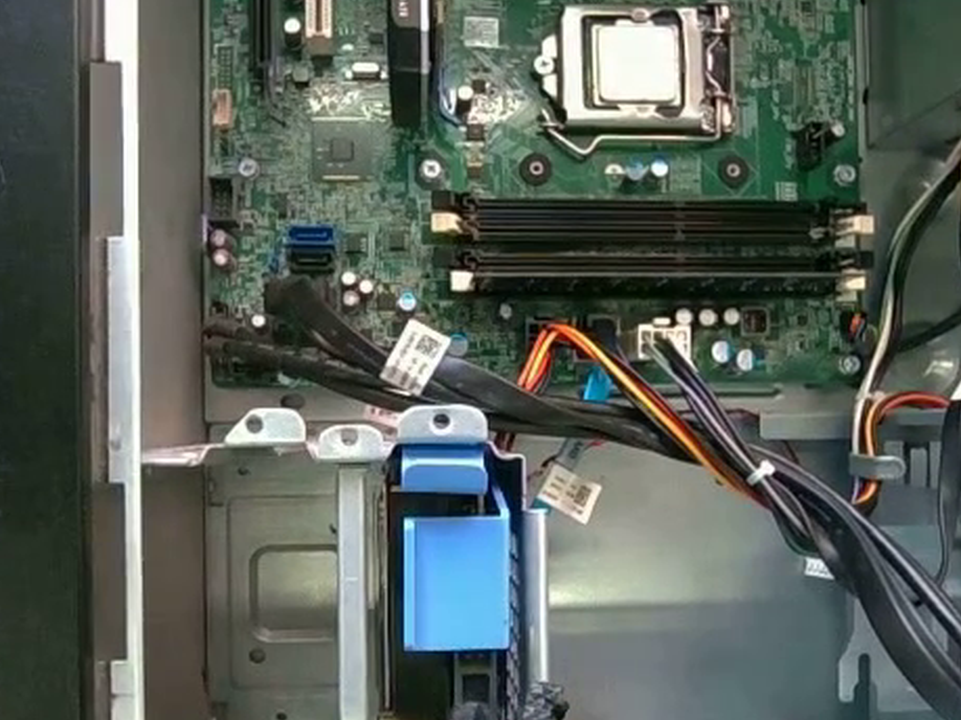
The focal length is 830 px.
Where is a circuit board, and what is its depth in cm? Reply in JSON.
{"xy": [308, 147], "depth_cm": 30.0}
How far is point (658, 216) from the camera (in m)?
0.302
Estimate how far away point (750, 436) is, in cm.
32.0
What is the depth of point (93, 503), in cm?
14.4
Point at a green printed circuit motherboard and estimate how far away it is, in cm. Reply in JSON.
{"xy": [499, 120], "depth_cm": 30.5}
